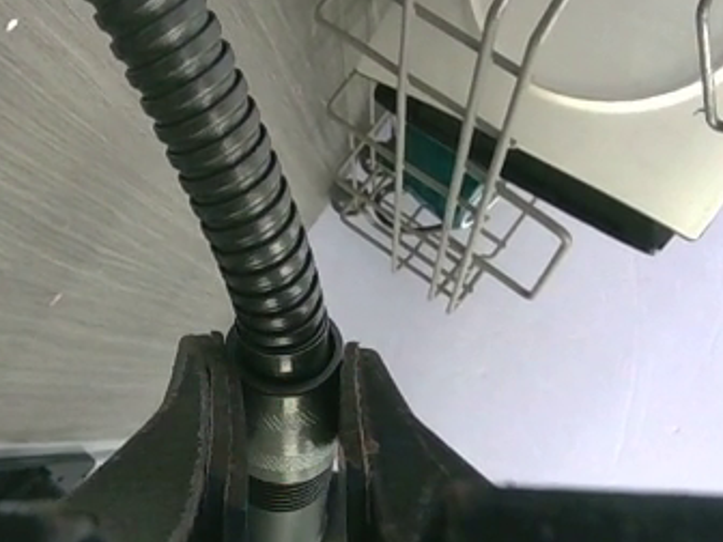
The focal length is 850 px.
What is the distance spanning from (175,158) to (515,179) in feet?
1.33

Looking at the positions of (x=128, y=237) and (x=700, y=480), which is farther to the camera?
(x=700, y=480)

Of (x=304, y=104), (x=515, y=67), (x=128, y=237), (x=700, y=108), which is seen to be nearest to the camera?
(x=515, y=67)

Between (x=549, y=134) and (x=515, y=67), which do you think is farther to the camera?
(x=549, y=134)

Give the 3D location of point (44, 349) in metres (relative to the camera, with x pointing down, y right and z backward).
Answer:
(0.044, -0.179, -0.466)

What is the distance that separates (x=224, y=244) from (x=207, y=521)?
51mm

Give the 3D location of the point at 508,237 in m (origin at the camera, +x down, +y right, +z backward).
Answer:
(-0.031, 0.134, -0.782)

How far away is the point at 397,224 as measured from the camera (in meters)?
0.61

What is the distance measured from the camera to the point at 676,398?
784mm

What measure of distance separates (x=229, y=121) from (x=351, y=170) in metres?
0.65

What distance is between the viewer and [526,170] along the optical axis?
47.5 centimetres

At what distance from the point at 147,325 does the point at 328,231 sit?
0.28m

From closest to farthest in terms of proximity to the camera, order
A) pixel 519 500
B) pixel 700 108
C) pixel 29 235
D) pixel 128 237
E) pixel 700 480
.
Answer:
pixel 519 500, pixel 29 235, pixel 700 108, pixel 128 237, pixel 700 480

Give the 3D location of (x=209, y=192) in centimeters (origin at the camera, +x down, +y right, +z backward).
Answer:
(-1.1, -2.1, -11.4)

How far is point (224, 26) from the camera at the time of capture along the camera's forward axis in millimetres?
433

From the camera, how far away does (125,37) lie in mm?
102

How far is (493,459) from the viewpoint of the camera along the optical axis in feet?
2.58

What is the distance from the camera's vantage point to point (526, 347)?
2.626 feet

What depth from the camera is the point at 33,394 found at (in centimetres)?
49.0

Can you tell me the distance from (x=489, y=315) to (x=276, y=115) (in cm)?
33.6

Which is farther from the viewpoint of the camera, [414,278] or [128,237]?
[414,278]

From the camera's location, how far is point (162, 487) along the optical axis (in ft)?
0.28
